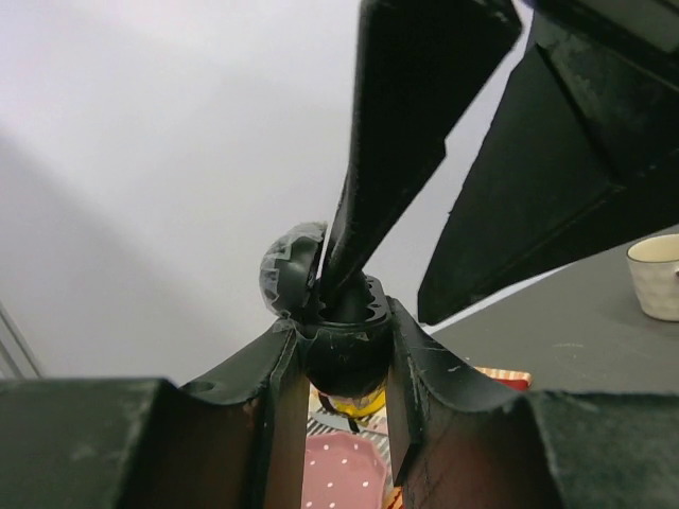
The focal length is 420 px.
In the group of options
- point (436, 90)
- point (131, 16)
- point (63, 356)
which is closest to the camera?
point (436, 90)

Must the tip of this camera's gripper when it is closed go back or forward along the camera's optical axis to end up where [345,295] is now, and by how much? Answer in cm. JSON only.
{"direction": "back", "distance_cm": 3.0}

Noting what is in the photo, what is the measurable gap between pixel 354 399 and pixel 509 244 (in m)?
0.057

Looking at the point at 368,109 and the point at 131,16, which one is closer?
the point at 368,109

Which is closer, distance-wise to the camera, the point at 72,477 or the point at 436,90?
the point at 72,477

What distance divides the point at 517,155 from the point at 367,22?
2.37 inches

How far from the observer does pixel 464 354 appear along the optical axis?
627 millimetres

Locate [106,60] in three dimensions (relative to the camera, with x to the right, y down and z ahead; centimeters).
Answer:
(-34.6, -28.2, 59.5)

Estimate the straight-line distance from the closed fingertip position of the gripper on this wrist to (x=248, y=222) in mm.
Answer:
548

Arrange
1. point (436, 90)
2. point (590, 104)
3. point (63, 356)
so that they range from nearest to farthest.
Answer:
point (436, 90), point (590, 104), point (63, 356)

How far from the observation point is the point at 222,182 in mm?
653

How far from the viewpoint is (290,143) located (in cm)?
66.8

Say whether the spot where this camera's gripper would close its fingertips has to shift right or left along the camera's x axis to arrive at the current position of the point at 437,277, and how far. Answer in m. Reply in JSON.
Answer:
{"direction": "right", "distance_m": 0.026}

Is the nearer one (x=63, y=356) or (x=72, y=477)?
(x=72, y=477)

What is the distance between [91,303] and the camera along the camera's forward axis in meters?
0.634

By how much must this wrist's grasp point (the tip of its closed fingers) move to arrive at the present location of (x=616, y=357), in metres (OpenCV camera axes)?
(0.326, 0.104, 0.343)

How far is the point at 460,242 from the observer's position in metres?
0.113

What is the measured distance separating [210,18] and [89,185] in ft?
1.011

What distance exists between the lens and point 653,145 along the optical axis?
0.068 m

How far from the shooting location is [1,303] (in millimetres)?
604

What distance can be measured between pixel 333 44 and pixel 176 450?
2.353 ft

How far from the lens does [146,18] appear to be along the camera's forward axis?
1.964 ft

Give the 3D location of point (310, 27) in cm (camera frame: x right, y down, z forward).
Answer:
(-5.5, -36.1, 65.0)

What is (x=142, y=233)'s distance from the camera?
0.637 metres

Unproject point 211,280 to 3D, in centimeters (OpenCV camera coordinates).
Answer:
(-21.5, 4.1, 66.8)

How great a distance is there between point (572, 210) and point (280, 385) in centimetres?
6.4

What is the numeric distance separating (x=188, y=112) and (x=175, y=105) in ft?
0.068
